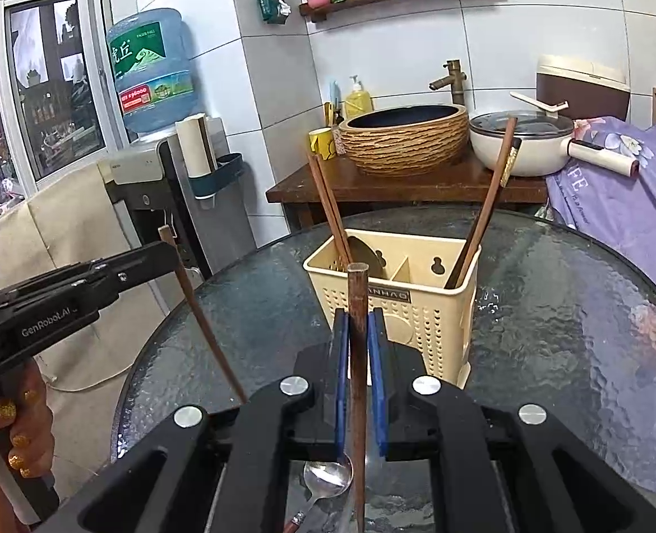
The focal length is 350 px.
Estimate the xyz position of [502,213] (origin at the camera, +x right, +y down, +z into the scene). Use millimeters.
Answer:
(349, -101, 623)

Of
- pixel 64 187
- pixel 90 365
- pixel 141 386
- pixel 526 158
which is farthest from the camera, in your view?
pixel 90 365

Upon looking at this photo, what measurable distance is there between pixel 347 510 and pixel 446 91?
4.029 ft

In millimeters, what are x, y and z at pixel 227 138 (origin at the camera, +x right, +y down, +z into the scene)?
(-350, -425, 1086)

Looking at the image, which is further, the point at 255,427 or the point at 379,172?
the point at 379,172

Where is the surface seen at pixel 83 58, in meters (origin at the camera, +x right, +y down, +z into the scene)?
(-0.916, -0.709, 0.843)

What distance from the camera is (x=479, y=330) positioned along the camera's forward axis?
0.397m

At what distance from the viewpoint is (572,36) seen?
0.730 metres

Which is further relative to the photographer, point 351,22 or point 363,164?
point 351,22

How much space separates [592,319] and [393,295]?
29.7 centimetres

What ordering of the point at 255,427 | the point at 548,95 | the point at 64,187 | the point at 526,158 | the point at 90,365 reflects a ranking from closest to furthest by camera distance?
the point at 255,427 → the point at 526,158 → the point at 548,95 → the point at 64,187 → the point at 90,365

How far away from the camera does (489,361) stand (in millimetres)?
352

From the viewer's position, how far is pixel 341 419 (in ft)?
0.250

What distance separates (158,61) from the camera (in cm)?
81.0

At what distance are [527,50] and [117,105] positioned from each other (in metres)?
1.490

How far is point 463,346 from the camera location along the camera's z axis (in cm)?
29.4

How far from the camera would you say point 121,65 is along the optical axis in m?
0.783

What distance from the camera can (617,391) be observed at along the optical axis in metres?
0.251

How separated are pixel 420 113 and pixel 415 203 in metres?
0.427

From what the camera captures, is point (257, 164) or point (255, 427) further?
point (257, 164)

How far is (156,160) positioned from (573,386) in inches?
40.89

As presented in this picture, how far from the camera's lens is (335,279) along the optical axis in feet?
0.966

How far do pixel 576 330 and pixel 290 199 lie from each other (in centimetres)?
85.0
